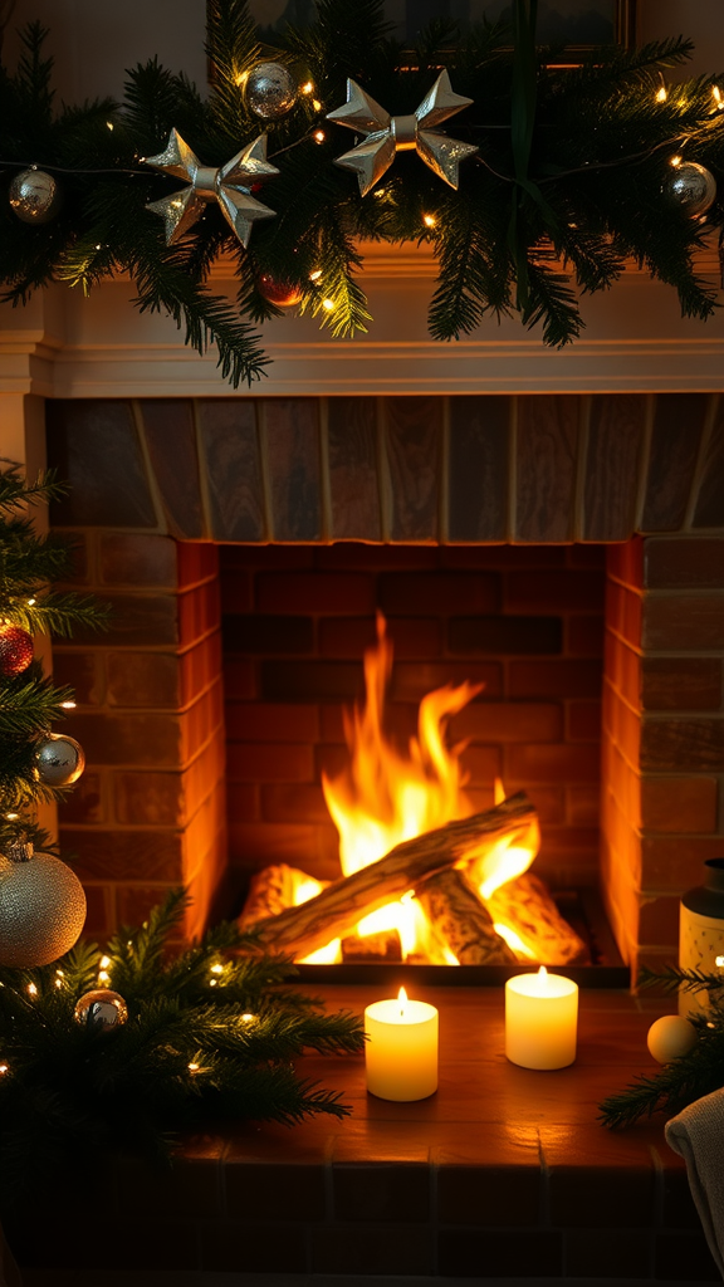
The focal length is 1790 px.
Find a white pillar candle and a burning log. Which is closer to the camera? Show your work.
White pillar candle: at (401, 1048), depth ≈ 191.3 cm
Burning log: at (392, 876), depth ≈ 225.5 cm
Comparison: 191.3 < 225.5
Closer to the camera: white pillar candle
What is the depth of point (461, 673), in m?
2.450
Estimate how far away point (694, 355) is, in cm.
201.7
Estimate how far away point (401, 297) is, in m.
2.021
